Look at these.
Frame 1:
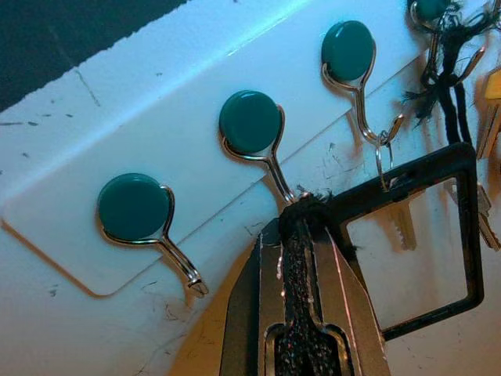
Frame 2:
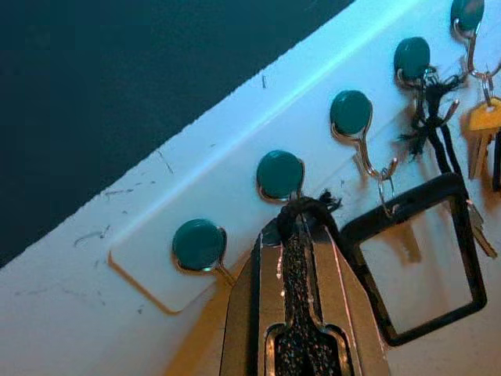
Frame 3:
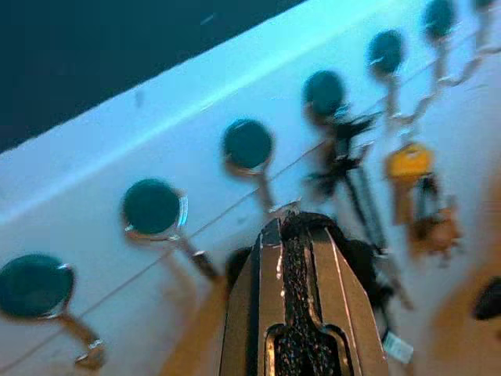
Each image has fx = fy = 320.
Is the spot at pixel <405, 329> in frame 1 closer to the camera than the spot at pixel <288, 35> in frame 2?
No
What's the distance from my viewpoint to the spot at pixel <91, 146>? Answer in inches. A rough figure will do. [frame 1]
3 inches
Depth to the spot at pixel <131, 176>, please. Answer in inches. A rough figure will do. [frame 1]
4 inches
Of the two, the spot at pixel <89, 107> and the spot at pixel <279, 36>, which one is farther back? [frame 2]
The spot at pixel <279, 36>
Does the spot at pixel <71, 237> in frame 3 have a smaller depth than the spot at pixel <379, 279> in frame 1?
Yes
